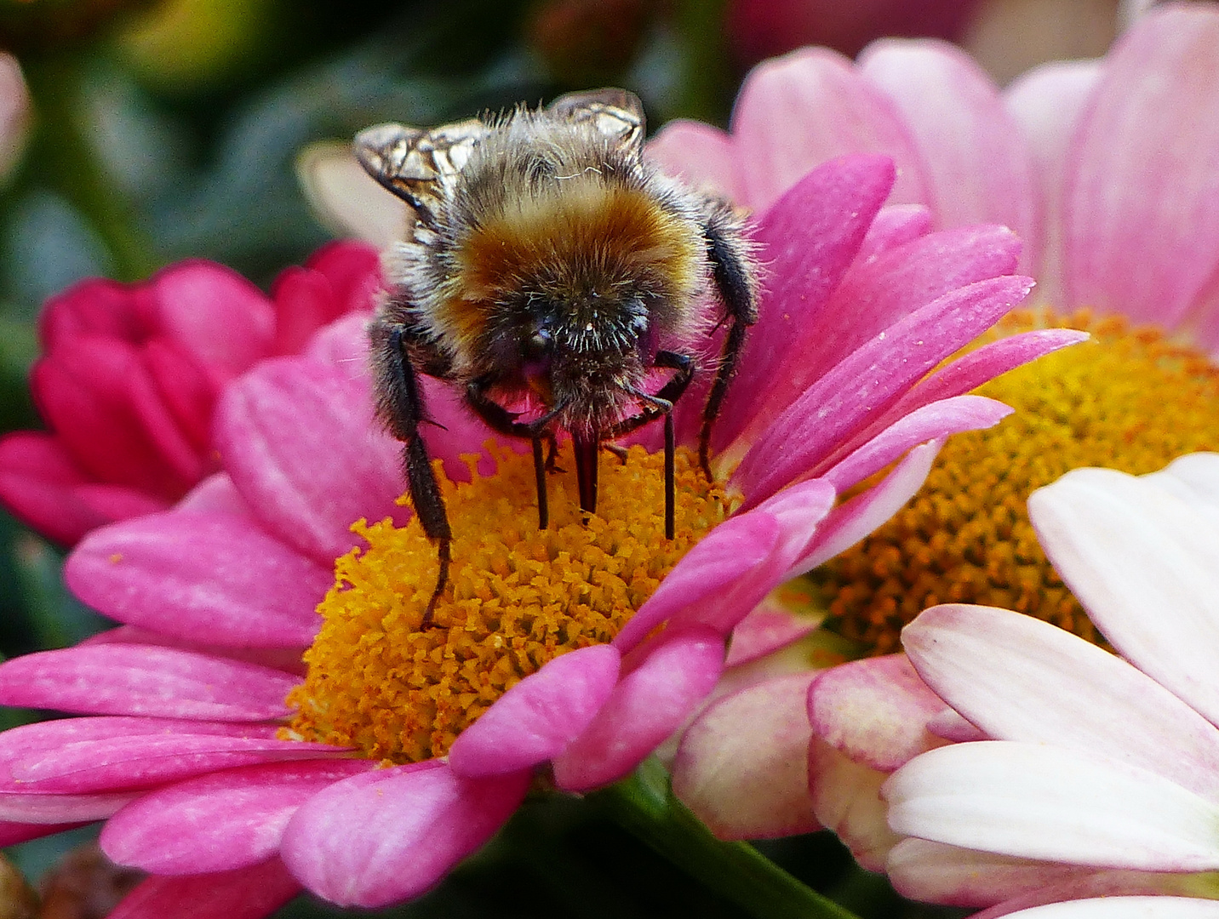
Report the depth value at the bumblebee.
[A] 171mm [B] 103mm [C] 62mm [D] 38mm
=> [C]
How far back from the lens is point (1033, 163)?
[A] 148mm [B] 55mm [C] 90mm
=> [C]
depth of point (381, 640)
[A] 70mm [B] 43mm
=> [A]
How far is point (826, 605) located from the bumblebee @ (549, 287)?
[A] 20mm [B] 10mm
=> [A]
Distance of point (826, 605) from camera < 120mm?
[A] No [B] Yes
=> [B]
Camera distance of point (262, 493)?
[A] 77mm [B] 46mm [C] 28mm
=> [A]
